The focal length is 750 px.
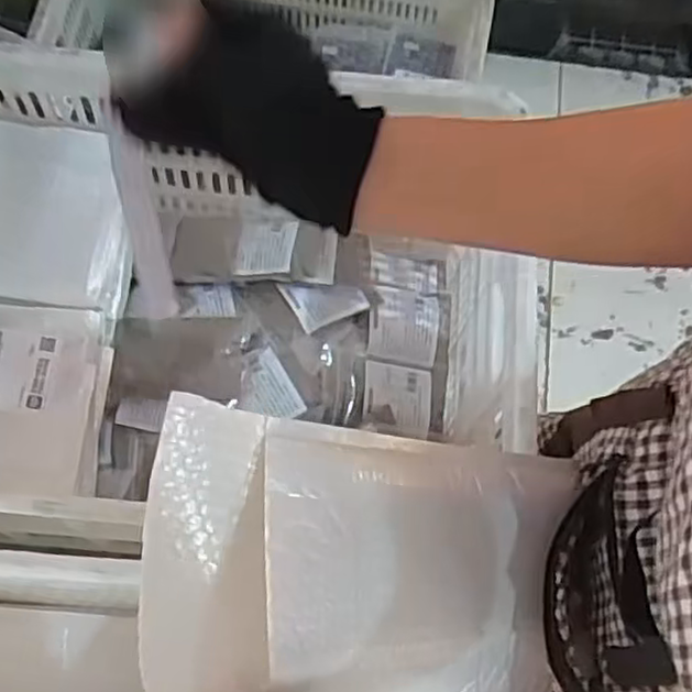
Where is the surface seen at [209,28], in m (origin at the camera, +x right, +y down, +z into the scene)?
(-0.063, -0.140, 0.369)

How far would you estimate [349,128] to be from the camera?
382mm

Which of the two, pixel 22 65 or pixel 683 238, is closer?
pixel 683 238

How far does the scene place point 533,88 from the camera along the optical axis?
1.756 metres

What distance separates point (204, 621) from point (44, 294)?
0.388 meters

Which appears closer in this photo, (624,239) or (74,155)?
(624,239)

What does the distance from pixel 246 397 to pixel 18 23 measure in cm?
75.7

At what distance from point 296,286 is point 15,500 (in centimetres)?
38.6

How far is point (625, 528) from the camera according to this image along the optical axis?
1.440ft

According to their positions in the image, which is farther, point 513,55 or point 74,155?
point 513,55

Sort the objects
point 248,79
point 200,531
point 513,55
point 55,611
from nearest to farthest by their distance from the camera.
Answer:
point 248,79 → point 200,531 → point 55,611 → point 513,55

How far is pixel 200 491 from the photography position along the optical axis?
42.1 cm

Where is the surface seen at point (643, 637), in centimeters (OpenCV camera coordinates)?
(17.0, 16.8, 41.7)

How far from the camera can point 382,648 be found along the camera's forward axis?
0.423m

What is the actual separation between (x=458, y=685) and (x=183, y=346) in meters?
0.454

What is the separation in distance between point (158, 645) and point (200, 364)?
42.1cm

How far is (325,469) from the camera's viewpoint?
0.436 metres

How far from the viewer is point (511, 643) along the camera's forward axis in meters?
0.507

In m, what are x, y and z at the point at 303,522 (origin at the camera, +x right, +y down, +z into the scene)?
(-0.025, 0.102, 0.418)

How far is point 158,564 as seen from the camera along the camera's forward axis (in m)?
0.413

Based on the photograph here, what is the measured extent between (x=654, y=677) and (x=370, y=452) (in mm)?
208

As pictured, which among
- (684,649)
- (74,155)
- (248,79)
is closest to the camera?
(684,649)

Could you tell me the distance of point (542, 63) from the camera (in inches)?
70.04
